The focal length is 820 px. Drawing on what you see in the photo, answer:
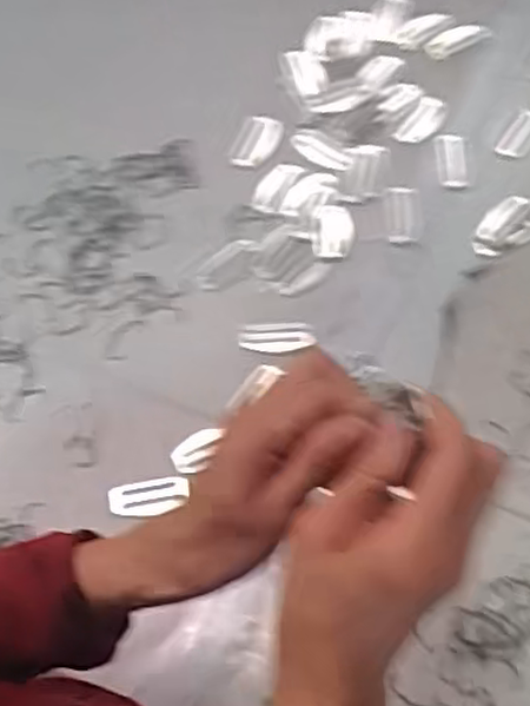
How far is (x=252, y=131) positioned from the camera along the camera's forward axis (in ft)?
2.693

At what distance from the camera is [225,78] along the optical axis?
1.097 m

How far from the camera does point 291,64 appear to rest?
845mm

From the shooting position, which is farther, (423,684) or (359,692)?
(423,684)

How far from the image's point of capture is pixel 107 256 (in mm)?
774

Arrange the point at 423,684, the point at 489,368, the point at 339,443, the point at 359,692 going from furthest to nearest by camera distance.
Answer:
the point at 489,368 > the point at 423,684 > the point at 339,443 > the point at 359,692

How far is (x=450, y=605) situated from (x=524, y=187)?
0.388 m

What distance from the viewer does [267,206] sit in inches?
30.70

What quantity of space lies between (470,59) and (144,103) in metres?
0.507

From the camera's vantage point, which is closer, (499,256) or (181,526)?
(181,526)

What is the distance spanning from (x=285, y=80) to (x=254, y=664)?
560mm

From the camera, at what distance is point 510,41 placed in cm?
83.3

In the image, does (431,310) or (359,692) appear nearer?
(359,692)

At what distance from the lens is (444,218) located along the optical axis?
2.495 ft

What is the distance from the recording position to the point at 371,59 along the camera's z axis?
0.845 meters

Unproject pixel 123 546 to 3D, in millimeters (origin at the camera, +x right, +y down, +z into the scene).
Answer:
(-65, 88, 373)

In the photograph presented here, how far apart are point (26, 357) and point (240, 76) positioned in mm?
538

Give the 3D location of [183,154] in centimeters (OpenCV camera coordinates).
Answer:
(-7.6, -18.6, 80.4)

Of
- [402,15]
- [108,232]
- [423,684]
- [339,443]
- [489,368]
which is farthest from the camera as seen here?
[402,15]

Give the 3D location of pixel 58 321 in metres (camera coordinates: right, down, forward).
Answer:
(-0.182, -0.027, 0.743)

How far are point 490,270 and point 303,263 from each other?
0.169 metres

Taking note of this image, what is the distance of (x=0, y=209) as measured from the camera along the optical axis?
796mm

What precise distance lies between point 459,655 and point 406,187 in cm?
42.5
